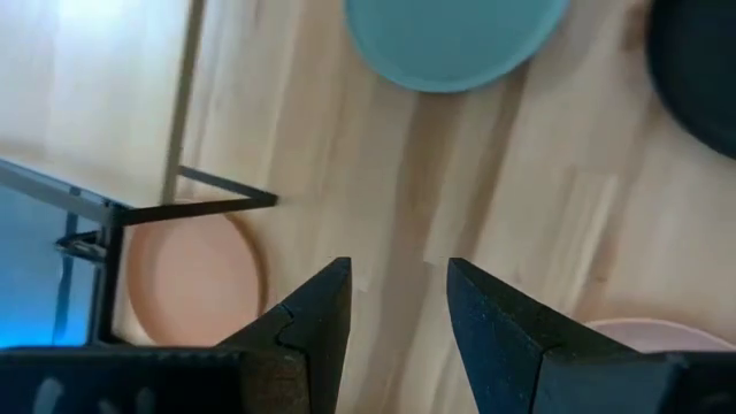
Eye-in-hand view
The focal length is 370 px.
Moving straight along its axis, the tool tip reaches the level of the pale blue-green plate at (443, 45) after 257 mm.
Along the camera's viewing axis, the black plate at (691, 41) is 263 mm out.
In the eye-in-hand camera, the up/down gap between the gripper's aim and the black plate at (691, 41) is 79 mm up.
The horizontal offset in the image from the tool tip to the black plate at (691, 41) is 218 mm right.
